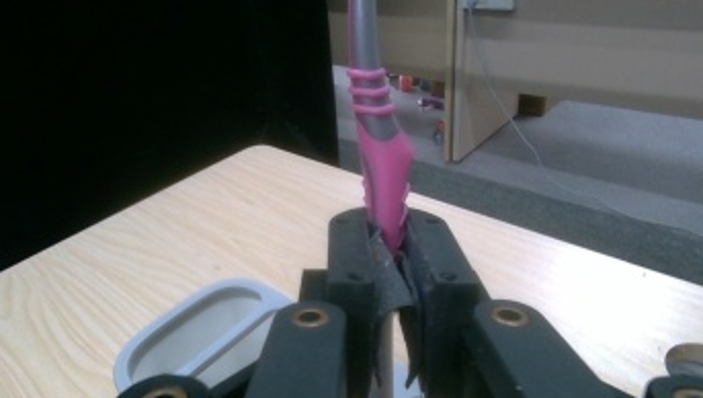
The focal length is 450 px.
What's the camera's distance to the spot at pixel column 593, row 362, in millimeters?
approximately 294 mm

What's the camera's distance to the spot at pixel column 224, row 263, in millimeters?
approximately 416 mm

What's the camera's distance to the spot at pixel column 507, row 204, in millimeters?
approximately 1502 mm

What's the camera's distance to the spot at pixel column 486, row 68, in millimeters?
approximately 1525 mm

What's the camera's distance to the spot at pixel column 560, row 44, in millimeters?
approximately 1345 mm

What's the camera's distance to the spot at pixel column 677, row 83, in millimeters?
approximately 1210 mm

